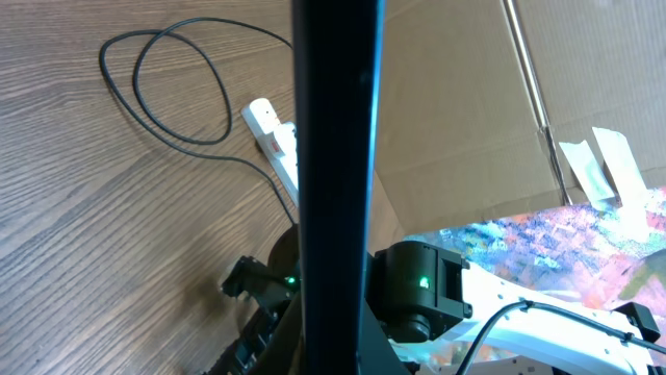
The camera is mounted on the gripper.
In terms of distance to the camera, which is greater: the colourful sheet at (563, 245) or the phone at (333, 156)? Answer: colourful sheet
Seen from the camera, which is farther off, the spot at pixel (244, 248) or the spot at pixel (35, 343)? Answer: spot at pixel (244, 248)
Does the spot at pixel (389, 224) lie farther from the camera than the spot at pixel (106, 304)? (yes/no) Answer: yes
Of the spot at pixel (395, 207) and the spot at pixel (551, 359), which has the smaller depth? Answer: spot at pixel (551, 359)
